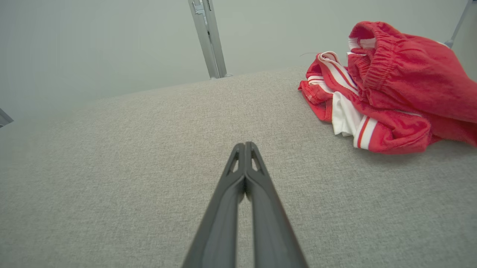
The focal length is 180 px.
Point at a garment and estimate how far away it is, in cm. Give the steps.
Location: (387, 89)
Edges: (405, 111), (431, 40)
Size in the image = sqrt((431 - 405)^2 + (111 - 40)^2) = 76 px
Actual size ≈ 6.9 cm
Depth = focal length * actual size / size in the image = 180 * 6.9 / 76 = 16.3 cm
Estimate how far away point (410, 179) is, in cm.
16.6
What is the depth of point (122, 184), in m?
0.212
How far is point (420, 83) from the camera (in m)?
0.152
